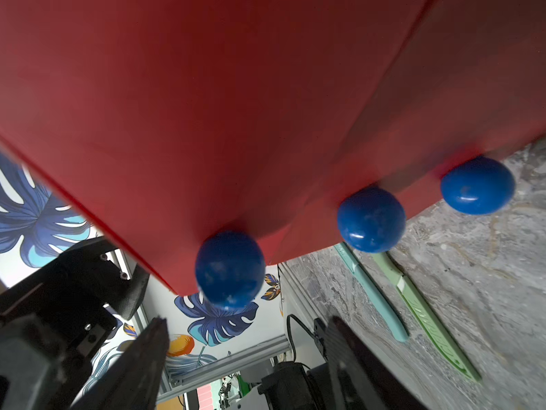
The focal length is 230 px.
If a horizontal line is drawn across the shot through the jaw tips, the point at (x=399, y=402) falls below it.
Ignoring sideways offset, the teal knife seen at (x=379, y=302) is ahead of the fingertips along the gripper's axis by 13.5 centimeters.
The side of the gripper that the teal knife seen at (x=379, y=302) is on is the right.
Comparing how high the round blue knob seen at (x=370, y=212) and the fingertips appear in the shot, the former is higher.
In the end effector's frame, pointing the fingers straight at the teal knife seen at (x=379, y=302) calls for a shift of 15.8 centimeters right and 13.8 centimeters down.
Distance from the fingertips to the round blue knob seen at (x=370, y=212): 7.2 centimeters.
